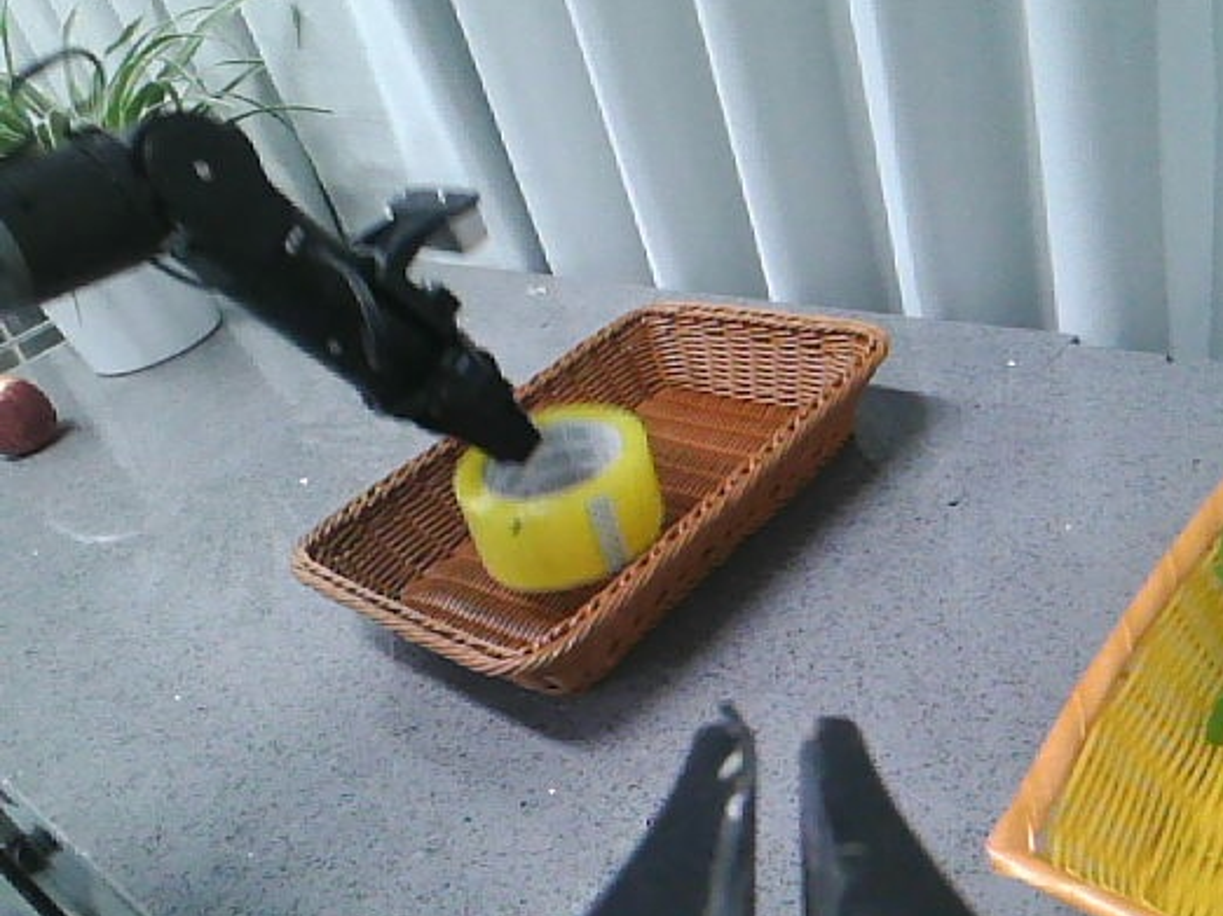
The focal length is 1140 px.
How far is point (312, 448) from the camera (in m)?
0.947
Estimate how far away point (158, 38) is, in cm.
115.9
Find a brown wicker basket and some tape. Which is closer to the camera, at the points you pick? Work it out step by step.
Brown wicker basket: at (741, 392), depth ≈ 81.0 cm
Tape: at (558, 521), depth ≈ 61.8 cm
Compare the depths: 61.8 < 81.0
Closer to the camera: tape
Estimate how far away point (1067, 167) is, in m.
0.747
